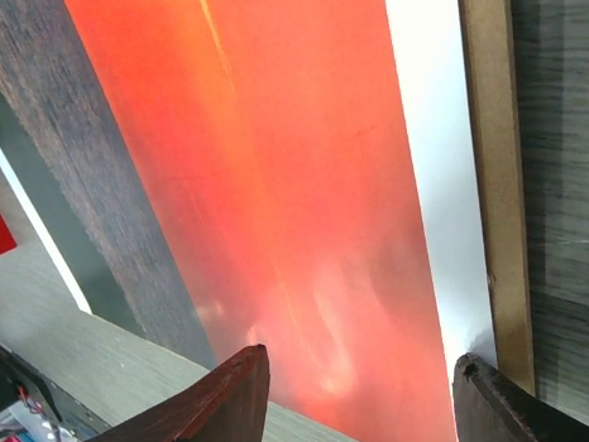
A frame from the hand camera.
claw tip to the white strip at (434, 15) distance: 0.086 meters
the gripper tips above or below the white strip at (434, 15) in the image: below
